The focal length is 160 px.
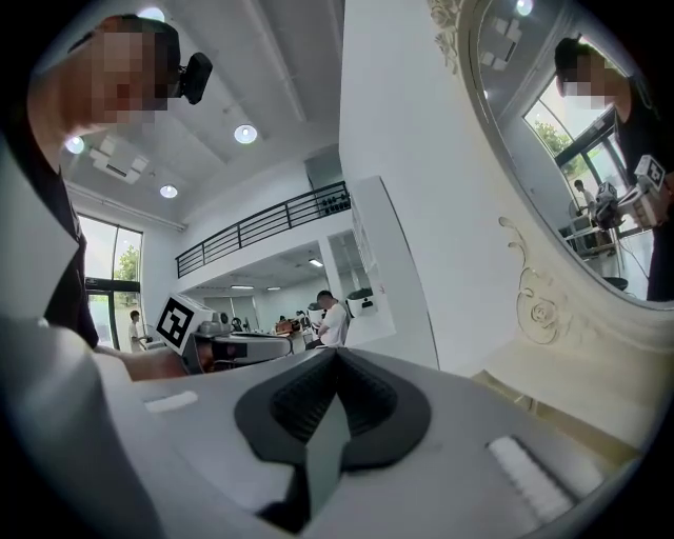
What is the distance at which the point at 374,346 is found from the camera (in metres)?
1.01

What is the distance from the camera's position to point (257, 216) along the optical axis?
12.980 ft

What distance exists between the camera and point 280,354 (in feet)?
0.64

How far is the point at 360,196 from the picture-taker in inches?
44.79

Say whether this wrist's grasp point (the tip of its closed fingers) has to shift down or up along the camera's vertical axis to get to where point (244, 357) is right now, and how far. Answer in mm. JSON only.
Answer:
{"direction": "down", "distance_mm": 65}

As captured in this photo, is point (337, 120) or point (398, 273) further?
point (337, 120)

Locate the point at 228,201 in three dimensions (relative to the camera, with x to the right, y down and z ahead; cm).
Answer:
(-347.3, -215.6, 428.9)

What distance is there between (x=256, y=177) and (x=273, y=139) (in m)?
1.44

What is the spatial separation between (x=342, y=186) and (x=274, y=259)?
252.6 centimetres

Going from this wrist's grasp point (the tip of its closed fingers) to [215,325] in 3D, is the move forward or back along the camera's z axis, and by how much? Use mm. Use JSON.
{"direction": "forward", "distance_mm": 91}

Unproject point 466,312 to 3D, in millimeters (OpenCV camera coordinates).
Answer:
(535, 179, 539)

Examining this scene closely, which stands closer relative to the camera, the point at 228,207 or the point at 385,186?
the point at 385,186

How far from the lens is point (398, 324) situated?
38.91 inches

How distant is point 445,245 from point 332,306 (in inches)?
64.24

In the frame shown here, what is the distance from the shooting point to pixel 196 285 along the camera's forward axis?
4076 mm

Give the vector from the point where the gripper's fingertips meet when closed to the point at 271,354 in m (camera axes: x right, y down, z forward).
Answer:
(-0.081, 0.062, 0.084)

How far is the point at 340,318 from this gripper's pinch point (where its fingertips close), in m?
1.92

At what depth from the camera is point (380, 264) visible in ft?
3.44

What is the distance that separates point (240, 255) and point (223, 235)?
1060 millimetres

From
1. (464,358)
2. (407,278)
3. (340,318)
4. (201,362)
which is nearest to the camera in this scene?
(201,362)

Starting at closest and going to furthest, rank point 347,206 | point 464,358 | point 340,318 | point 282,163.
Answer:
point 464,358, point 340,318, point 347,206, point 282,163

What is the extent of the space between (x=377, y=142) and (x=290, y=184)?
12.730 ft

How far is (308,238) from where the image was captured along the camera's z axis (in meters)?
3.50

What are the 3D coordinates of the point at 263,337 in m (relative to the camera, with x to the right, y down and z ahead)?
(-0.107, 0.101, 0.212)

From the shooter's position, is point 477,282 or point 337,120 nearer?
point 477,282

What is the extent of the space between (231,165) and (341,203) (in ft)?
14.08

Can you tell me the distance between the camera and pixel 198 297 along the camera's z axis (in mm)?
5028
